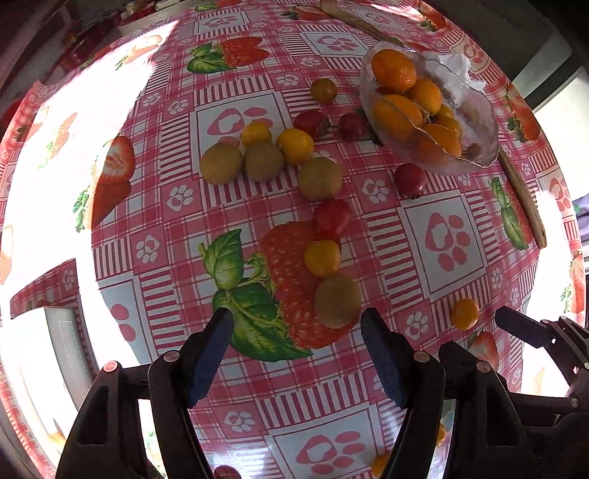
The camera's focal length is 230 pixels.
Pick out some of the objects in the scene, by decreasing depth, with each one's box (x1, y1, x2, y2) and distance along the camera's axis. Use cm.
1. orange tangerine: [436, 116, 462, 138], 14.2 cm
2. orange tangerine: [406, 78, 442, 115], 13.2 cm
3. red tomato: [393, 163, 427, 199], 12.9 cm
4. brown kiwi fruit: [244, 141, 285, 182], 12.2 cm
5. red tomato: [314, 198, 352, 244], 12.1 cm
6. orange tangerine: [423, 123, 462, 157], 11.9 cm
7. orange tangerine: [451, 298, 479, 331], 11.9 cm
8. brown kiwi fruit: [200, 143, 243, 185], 11.7 cm
9. orange tangerine: [374, 95, 424, 141], 10.3 cm

